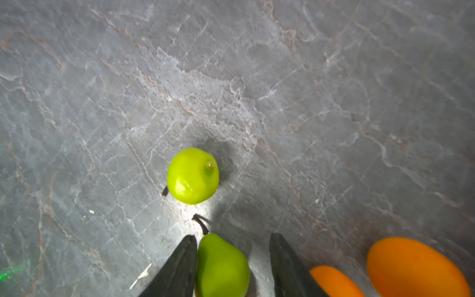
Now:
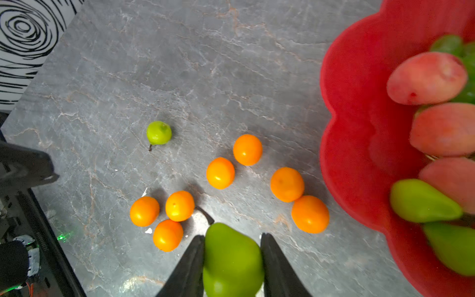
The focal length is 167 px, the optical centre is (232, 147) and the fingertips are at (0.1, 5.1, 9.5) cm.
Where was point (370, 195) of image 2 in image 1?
out of view
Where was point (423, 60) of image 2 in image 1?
out of view
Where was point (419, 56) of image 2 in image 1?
out of view
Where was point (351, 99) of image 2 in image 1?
out of view
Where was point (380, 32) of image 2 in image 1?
out of view
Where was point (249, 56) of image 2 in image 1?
[427, 45]
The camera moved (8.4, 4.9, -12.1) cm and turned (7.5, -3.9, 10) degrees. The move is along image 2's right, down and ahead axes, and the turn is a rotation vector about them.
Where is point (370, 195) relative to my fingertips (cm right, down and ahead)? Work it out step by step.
Match in image 1: out of view, so can't triangulate
Estimated depth ≈ 14.1 cm
Right of the camera ≈ 11.7 cm
Down from the camera ≈ 3.8 cm
From the fingertips = (right, down, depth) - fingertips = (11.7, 3.8, 14.1) - (0.1, 5.1, 9.5) = (11.6, -1.3, 4.6) cm
Between the fingers? no
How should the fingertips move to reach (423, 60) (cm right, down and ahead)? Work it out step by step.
Match in image 1: out of view, so can't triangulate
Estimated depth ≈ 13.5 cm
Right of the camera ≈ 15.5 cm
Down from the camera ≈ -6.6 cm
From the fingertips = (right, down, depth) - fingertips = (15.5, -6.6, 13.5) - (0.1, 5.1, 9.5) = (15.4, -11.7, 4.0) cm
Between the fingers? no
